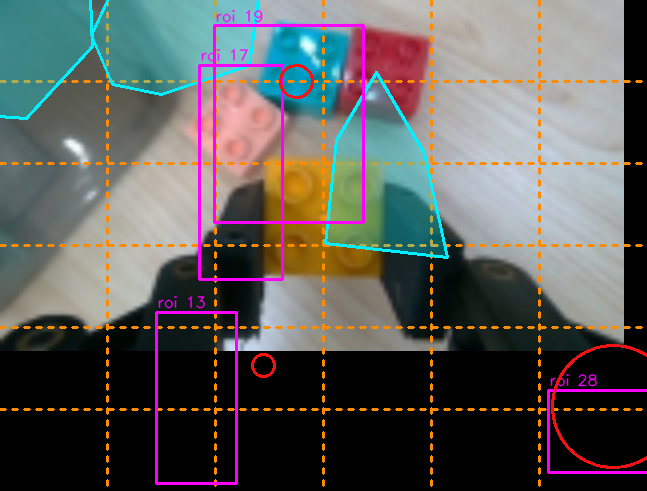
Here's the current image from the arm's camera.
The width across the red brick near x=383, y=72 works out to 3.1 cm.
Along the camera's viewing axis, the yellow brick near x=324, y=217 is 10.6 cm out.
